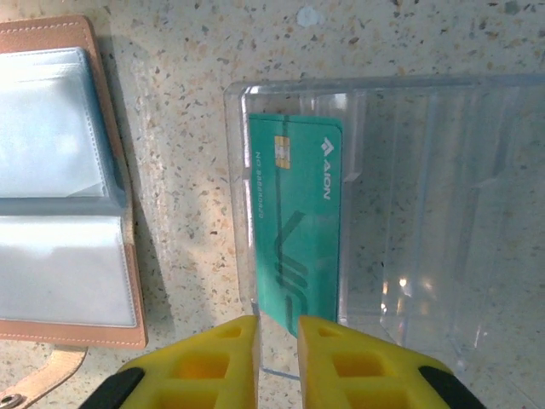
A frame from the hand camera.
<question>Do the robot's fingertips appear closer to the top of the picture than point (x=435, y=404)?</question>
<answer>yes</answer>
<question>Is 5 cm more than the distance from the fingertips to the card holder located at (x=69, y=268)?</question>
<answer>no</answer>
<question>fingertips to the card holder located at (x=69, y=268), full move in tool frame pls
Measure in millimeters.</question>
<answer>left by 105, down by 29, forward by 68</answer>
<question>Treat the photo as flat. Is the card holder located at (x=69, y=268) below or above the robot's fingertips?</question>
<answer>above</answer>
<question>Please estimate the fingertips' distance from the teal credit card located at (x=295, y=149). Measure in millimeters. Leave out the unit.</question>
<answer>56</answer>
